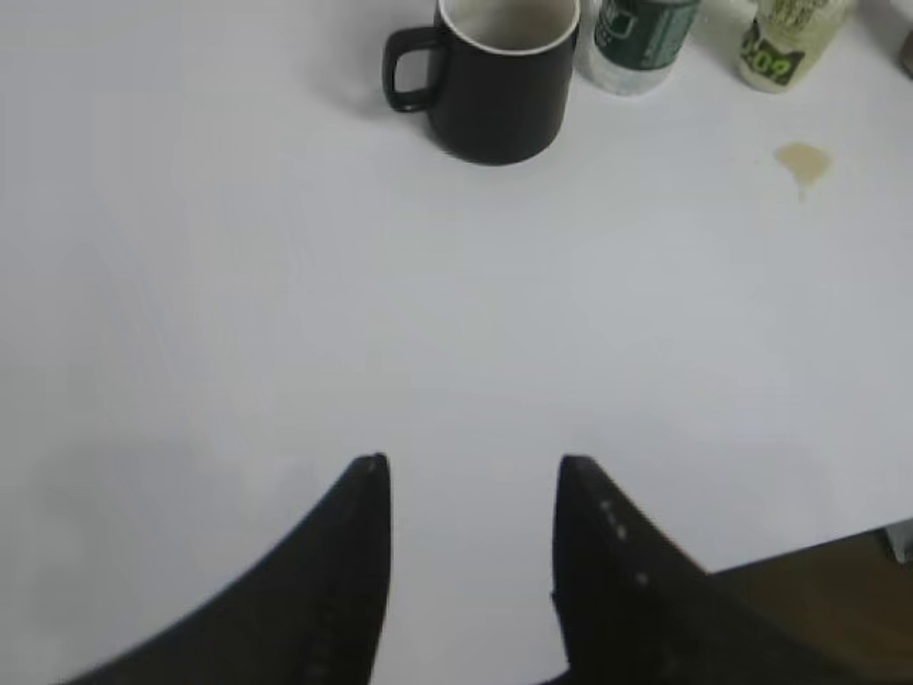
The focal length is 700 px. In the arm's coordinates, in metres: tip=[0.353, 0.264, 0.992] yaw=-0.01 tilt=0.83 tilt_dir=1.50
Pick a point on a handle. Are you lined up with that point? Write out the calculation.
Handle: pixel (404, 42)
Where the gripper would land, going straight down: (426, 607)
Offset right in the picture ~ -0.024 m
Offset up in the picture ~ 0.292 m
Picture right, in the arm's axes = (cos(yaw), sin(yaw)) = (cos(-0.01), sin(-0.01)) = (1.000, -0.010)
Picture up, in the arm's axes = (-sin(yaw), cos(yaw)) = (0.010, 1.000)
Move = offset right * picture right + offset up * picture up = -0.024 * (1.000, -0.010) + 0.292 * (0.010, 1.000) = (-0.021, 0.292) m
Goal = tip + move = (0.353, 0.264) + (-0.021, 0.292) = (0.332, 0.556) m
Distance to move = sqrt((-0.021)**2 + 0.292**2) = 0.293 m
Lined up (within 0.02 m)? 0.293 >= 0.02, so no
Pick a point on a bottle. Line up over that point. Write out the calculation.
Bottle: pixel (635, 42)
Where the gripper would land, going straight down: (426, 607)
Offset right in the picture ~ 0.120 m
Offset up in the picture ~ 0.330 m
Picture right, in the arm's axes = (cos(yaw), sin(yaw)) = (cos(-0.01), sin(-0.01)) = (1.000, -0.010)
Picture up, in the arm's axes = (-sin(yaw), cos(yaw)) = (0.010, 1.000)
Move = offset right * picture right + offset up * picture up = 0.120 * (1.000, -0.010) + 0.330 * (0.010, 1.000) = (0.123, 0.329) m
Goal = tip + move = (0.353, 0.264) + (0.123, 0.329) = (0.476, 0.593) m
Distance to move = sqrt(0.123**2 + 0.329**2) = 0.351 m
Lined up already (within 0.02 m)? 0.351 >= 0.02, so no
